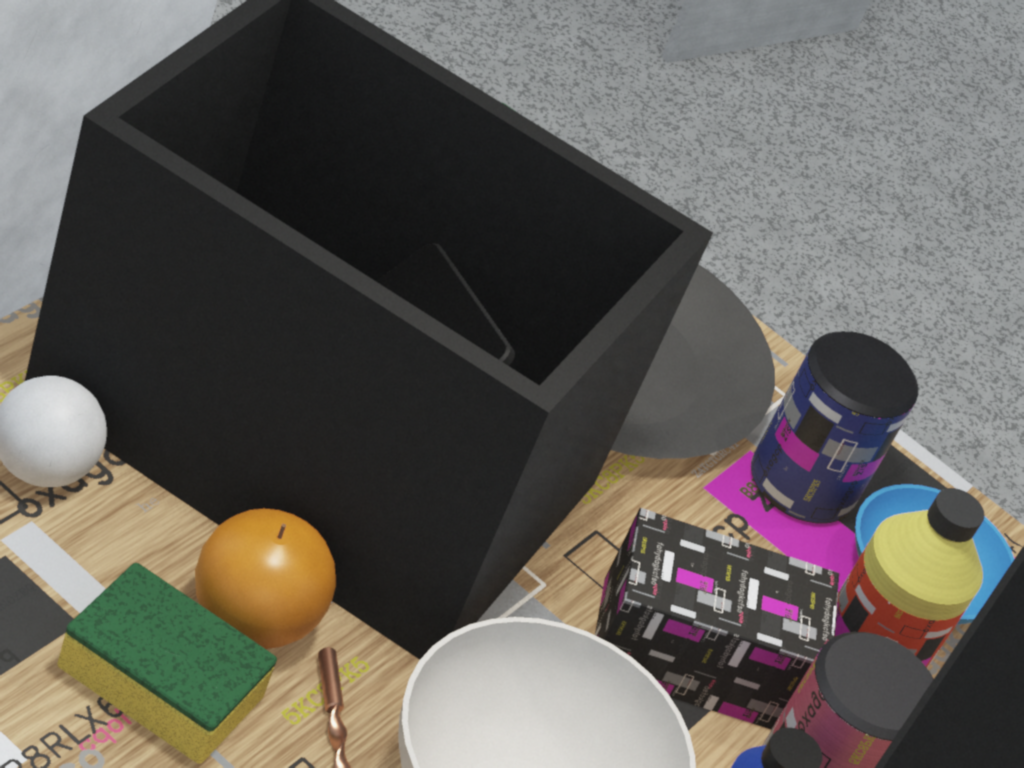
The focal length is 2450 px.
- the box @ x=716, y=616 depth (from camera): 1.4 m
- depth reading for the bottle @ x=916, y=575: 1.4 m
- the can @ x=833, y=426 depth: 1.5 m
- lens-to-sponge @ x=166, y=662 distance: 1.3 m
